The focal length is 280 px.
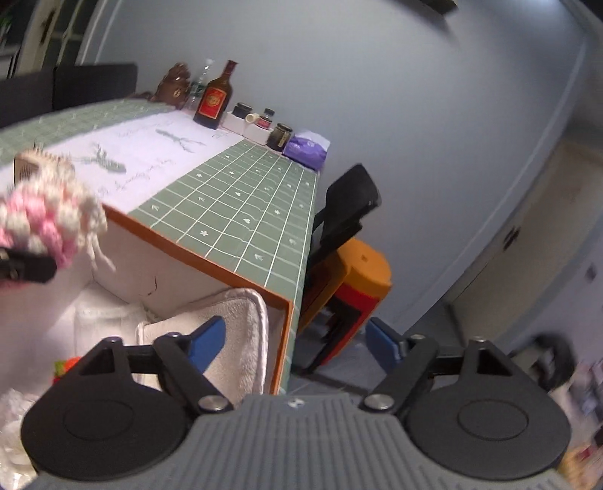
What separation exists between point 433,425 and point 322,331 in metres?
1.471

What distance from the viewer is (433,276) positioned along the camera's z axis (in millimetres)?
1277

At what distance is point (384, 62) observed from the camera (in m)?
0.819

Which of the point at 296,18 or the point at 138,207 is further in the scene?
the point at 296,18

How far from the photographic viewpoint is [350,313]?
1.012 metres

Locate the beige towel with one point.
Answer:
[241,332]

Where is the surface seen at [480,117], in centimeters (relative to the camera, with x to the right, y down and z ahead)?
(73.2, -54.4, 85.6)

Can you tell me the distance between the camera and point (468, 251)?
1.167 m

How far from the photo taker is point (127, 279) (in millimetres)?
256

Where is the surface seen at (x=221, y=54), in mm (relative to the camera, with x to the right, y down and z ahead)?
(-291, -766, 855)

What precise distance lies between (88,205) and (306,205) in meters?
0.608

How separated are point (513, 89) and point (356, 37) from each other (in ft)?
2.251

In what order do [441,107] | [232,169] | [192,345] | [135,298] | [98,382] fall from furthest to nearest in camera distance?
[441,107] > [232,169] > [135,298] > [192,345] > [98,382]

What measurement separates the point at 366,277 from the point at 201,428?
3.061 feet

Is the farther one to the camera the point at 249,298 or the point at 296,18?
the point at 296,18

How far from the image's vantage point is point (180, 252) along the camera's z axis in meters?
0.231

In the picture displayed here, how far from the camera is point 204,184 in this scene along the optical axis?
568 mm

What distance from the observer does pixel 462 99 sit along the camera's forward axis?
83.6cm
